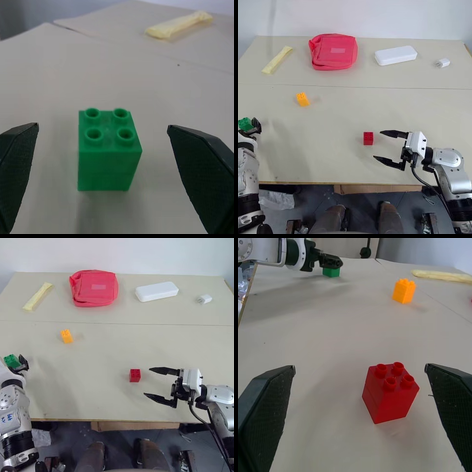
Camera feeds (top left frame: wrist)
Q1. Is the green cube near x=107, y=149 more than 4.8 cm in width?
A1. no

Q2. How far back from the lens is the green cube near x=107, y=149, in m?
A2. about 0.093 m

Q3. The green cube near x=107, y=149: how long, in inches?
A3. about 1.9 in

